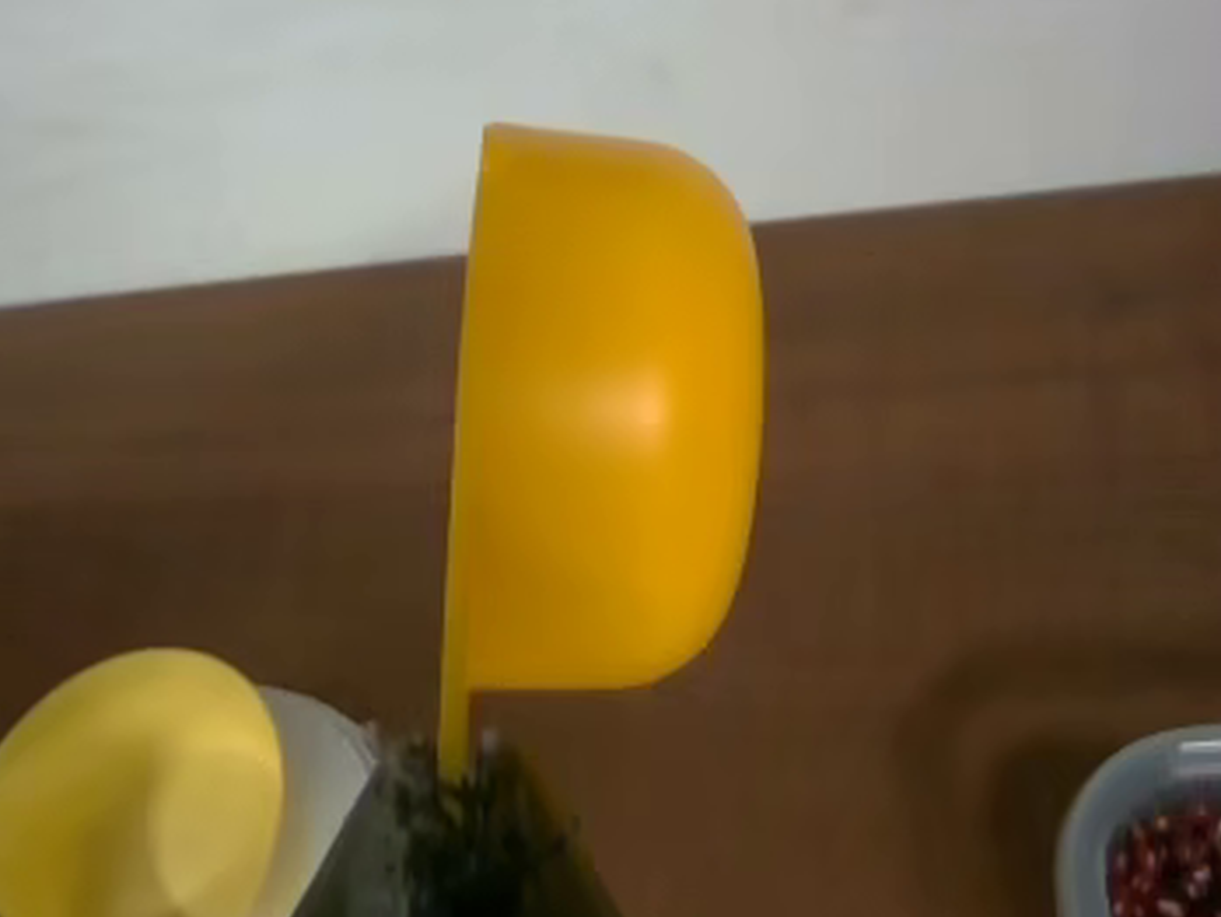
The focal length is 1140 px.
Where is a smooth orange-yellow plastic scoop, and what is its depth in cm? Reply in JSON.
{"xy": [610, 330], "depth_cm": 9.9}
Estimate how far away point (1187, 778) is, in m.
0.298
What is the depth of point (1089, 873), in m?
0.289
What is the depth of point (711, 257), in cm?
10.5
